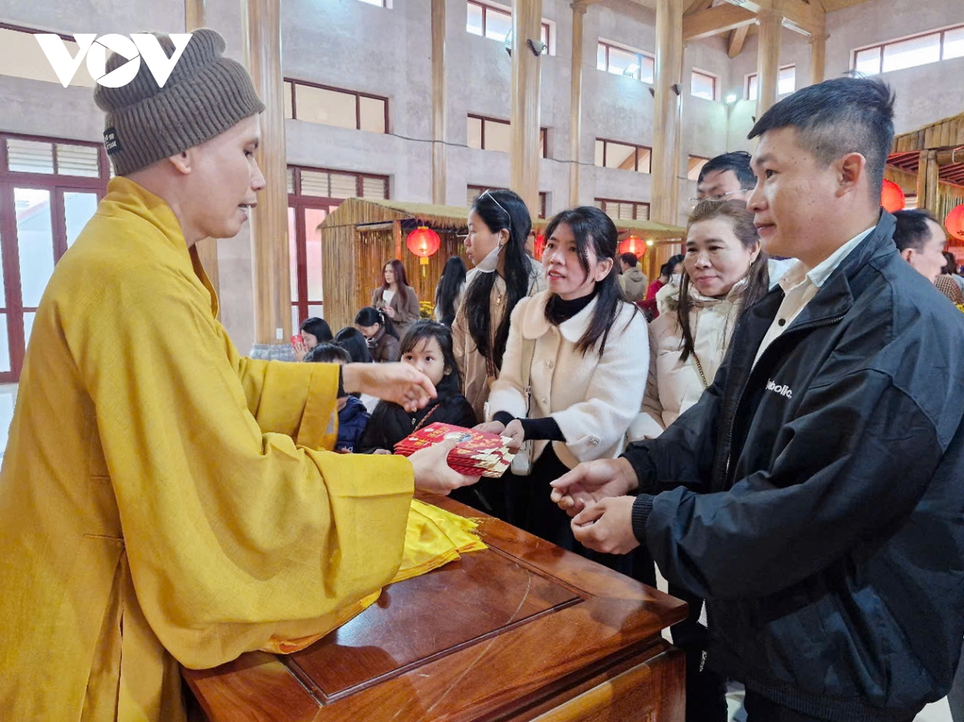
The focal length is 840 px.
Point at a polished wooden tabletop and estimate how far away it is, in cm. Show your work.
Location: (462, 643)
Opposite edges: (196, 693), (678, 601)
Size in pixels = sqrt((678 - 196)^2 + (693 - 601)^2) = 491 px
True size: about 68.7 cm
Depth = focal length * true size / size in pixels = 840 * 68.7 / 491 = 117.5 cm
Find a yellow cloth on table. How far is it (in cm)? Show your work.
Location: (416, 559)
Opposite edges: (279, 654), (468, 519)
Size in pixels = sqrt((468 - 279)^2 + (654 - 519)^2) = 232 px
True size: about 38.9 cm
Depth = focal length * true size / size in pixels = 840 * 38.9 / 232 = 140.8 cm
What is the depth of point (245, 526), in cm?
109.2
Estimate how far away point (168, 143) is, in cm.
122.6
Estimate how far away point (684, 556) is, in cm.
119.1
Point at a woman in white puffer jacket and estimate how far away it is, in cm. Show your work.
Location: (700, 311)
Opposite edges: (649, 438), (743, 205)
Size in pixels = sqrt((743 - 649)^2 + (438 - 205)^2) = 251 px
True size: about 58.7 cm
Depth = focal length * true size / size in pixels = 840 * 58.7 / 251 = 196.4 cm
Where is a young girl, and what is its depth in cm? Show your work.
Location: (442, 409)
Opposite edges: (416, 322), (453, 497)
Size in pixels = sqrt((453 - 416)^2 + (497 - 322)^2) = 179 px
True size: about 51.4 cm
Depth = focal length * true size / size in pixels = 840 * 51.4 / 179 = 241.2 cm
